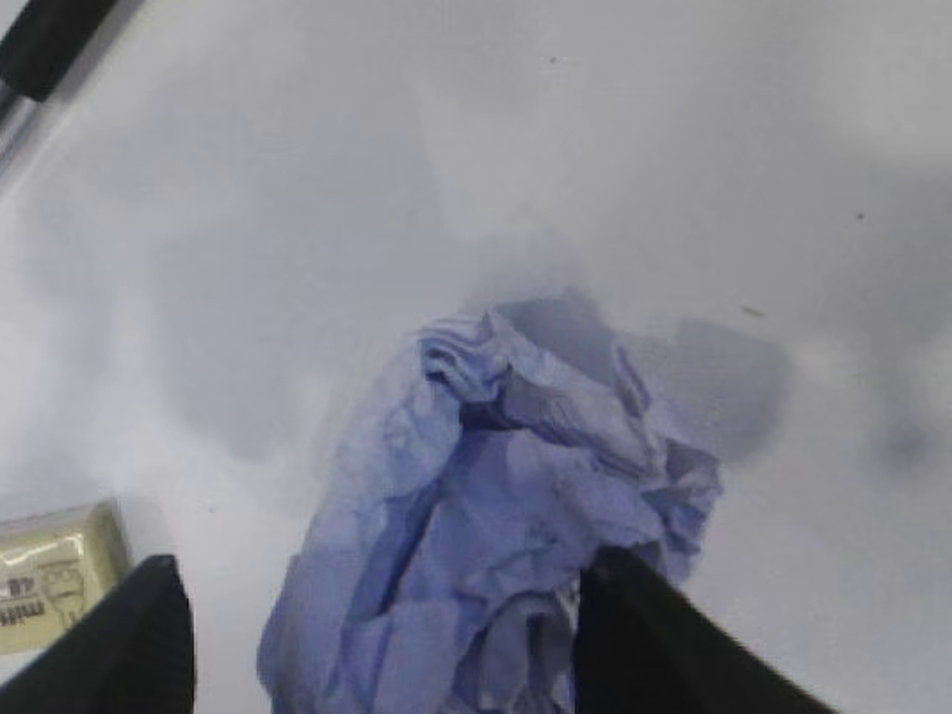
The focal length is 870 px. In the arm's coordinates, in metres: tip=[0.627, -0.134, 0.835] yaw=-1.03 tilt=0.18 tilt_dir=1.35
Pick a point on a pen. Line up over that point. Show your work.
Pen: at (52, 31)
Spot straight below the gripper: (379, 577)
Offset right in the image ≈ -0.056 m
Offset up in the image ≈ 0.073 m
Image right, in the arm's axes = (cos(yaw), sin(yaw)) = (cos(-1.03), sin(-1.03)) = (0.515, -0.857)
Image up, in the arm's axes = (-sin(yaw), cos(yaw)) = (0.857, 0.515)
Move = offset right * image right + offset up * image up = -0.056 * (0.515, -0.857) + 0.073 * (0.857, 0.515) = (0.034, 0.086) m
Target = tip + move = (0.627, -0.134) + (0.034, 0.086) = (0.661, -0.048) m
Distance to move = sqrt(0.034^2 + 0.086^2) = 0.092 m
Lined up already (within 0.02 m)? 0.092 >= 0.02, so no
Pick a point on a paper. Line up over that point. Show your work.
Paper: at (492, 463)
Spot straight below the gripper: (379, 577)
Offset right in the image ≈ 0.015 m
Offset up in the image ≈ 0.015 m
Image right, in the arm's axes = (cos(yaw), sin(yaw)) = (cos(-1.03), sin(-1.03)) = (0.515, -0.857)
Image up, in the arm's axes = (-sin(yaw), cos(yaw)) = (0.857, 0.515)
Move = offset right * image right + offset up * image up = 0.015 * (0.515, -0.857) + 0.015 * (0.857, 0.515) = (0.021, -0.005) m
Target = tip + move = (0.627, -0.134) + (0.021, -0.005) = (0.648, -0.139) m
Distance to move = sqrt(0.021^2 + (-0.005)^2) = 0.022 m
Lined up already (within 0.02 m)? 0.022 >= 0.02, so no
